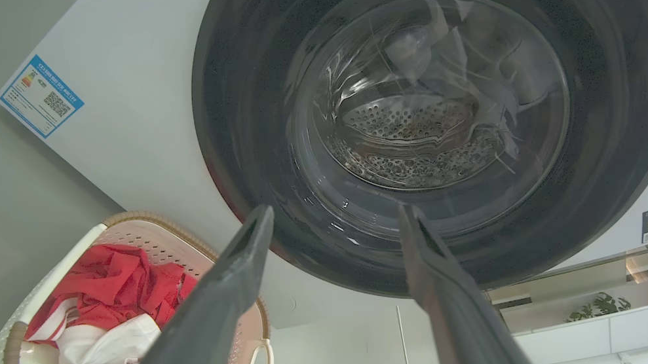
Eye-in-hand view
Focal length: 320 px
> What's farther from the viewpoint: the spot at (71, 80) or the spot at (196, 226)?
spot at (196, 226)
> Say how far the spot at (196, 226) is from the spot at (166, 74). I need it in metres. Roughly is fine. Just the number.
0.23
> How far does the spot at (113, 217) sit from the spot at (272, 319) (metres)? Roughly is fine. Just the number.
0.39
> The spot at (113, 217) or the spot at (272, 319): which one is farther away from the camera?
spot at (272, 319)
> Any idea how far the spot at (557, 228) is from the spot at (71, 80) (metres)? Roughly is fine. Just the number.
0.60
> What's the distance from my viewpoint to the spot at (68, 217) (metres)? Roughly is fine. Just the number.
0.46
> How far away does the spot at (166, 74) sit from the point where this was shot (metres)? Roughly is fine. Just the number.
0.35
